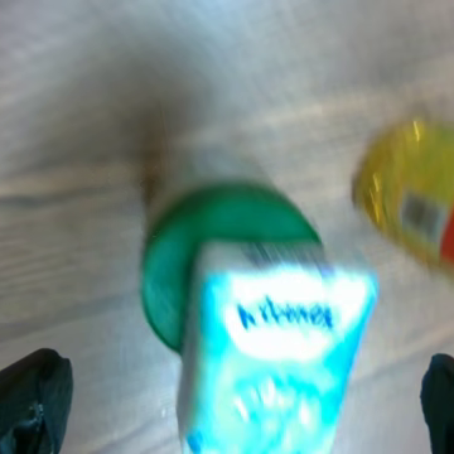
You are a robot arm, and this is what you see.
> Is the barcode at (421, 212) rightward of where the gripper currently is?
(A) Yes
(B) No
(A) Yes
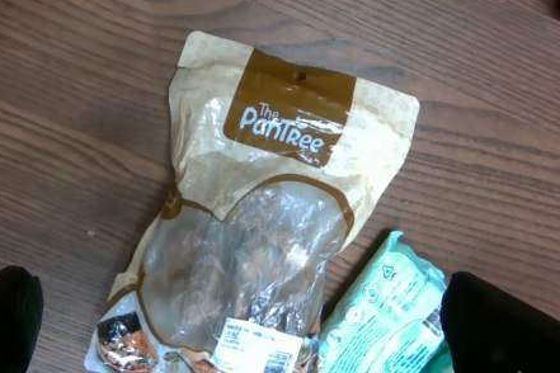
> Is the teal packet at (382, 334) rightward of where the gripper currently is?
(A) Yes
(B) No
(A) Yes
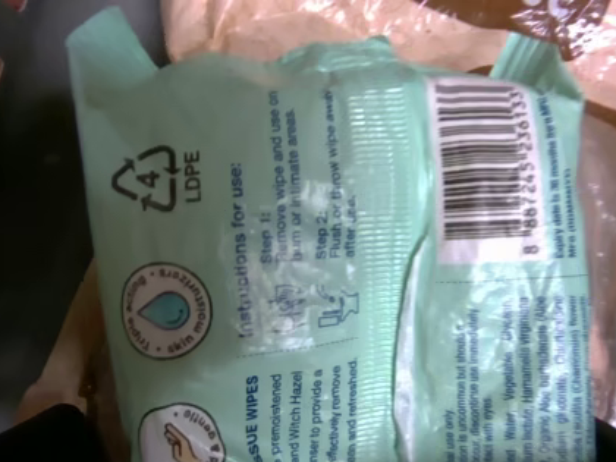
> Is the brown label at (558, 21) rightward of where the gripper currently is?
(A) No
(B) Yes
(B) Yes
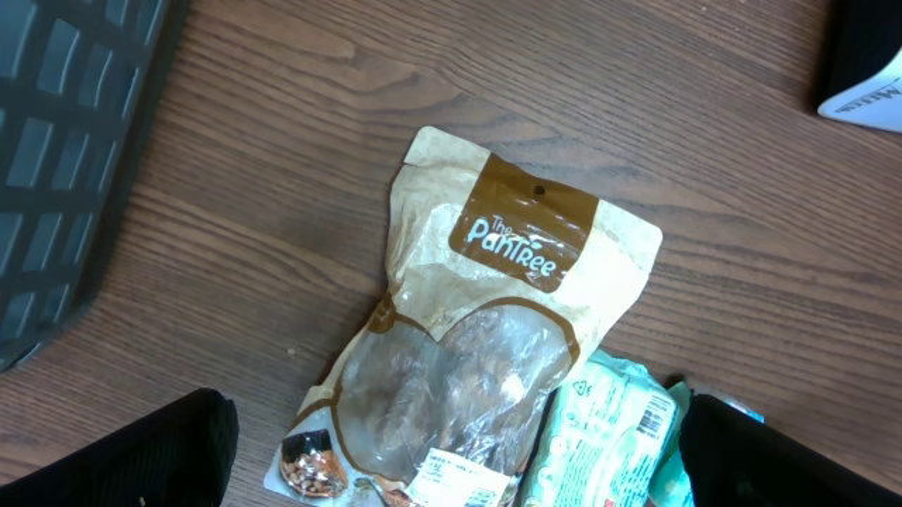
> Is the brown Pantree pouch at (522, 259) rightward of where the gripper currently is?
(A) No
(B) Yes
(B) Yes
